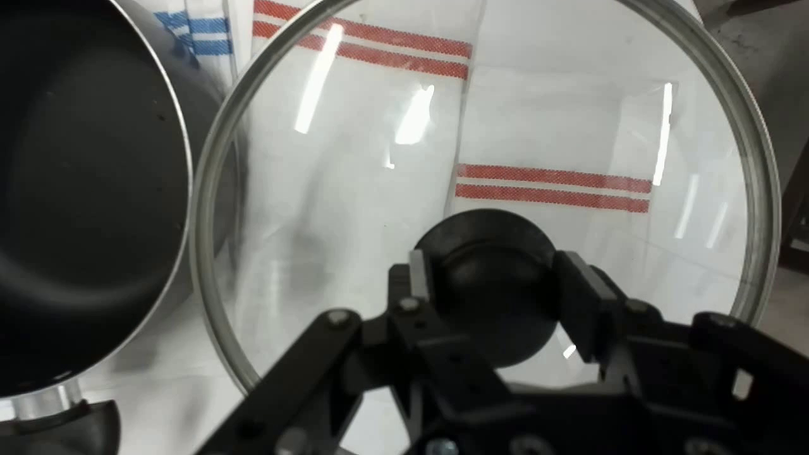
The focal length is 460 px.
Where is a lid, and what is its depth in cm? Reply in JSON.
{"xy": [552, 112], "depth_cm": 32.7}
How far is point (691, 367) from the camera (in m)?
0.10
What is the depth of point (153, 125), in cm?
32.3
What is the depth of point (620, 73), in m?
0.33
